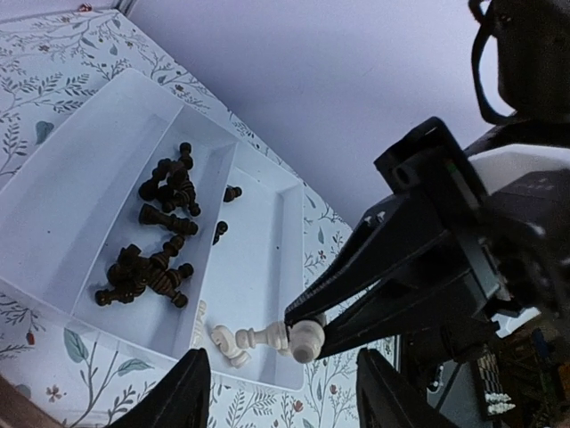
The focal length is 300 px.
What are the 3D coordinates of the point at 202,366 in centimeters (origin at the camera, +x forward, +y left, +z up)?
(8.6, 2.5, -5.0)

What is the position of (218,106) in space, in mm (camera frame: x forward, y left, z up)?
(440, 97, 157)

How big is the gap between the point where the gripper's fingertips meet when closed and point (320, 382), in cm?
22.8

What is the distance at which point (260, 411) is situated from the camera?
0.718 feet

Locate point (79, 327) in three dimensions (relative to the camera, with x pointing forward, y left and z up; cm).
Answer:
(14.8, 12.4, -7.2)

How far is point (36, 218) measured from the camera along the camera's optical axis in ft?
0.576

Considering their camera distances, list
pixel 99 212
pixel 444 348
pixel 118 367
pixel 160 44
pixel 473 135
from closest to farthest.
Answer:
pixel 118 367 → pixel 99 212 → pixel 444 348 → pixel 473 135 → pixel 160 44

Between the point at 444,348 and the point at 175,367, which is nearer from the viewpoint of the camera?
the point at 175,367

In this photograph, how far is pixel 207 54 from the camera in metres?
0.465

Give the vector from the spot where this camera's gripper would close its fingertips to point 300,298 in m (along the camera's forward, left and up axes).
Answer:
(0.037, -0.008, 0.013)

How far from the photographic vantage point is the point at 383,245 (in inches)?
4.47

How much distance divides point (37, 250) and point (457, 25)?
55.5 cm

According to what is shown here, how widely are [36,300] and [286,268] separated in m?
0.244

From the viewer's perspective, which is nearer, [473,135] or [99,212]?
[99,212]

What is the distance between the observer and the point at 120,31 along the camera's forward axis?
370mm

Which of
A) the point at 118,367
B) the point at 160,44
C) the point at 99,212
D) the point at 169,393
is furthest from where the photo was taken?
the point at 160,44

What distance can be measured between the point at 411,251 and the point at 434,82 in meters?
0.404

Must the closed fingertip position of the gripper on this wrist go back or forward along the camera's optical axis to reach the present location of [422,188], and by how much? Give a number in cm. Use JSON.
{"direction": "forward", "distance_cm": 1.7}

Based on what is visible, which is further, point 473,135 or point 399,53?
point 473,135

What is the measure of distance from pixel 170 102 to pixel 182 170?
11.7cm

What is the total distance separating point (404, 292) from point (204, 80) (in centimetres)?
49.2

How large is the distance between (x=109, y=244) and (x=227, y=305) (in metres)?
0.114

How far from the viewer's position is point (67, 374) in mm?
141

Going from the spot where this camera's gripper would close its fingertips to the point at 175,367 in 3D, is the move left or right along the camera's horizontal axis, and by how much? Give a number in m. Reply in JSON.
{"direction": "left", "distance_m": 0.031}

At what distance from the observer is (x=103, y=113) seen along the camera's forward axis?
0.271 m

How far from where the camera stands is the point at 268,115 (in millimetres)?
495

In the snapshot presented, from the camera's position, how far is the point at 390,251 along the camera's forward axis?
0.113 meters
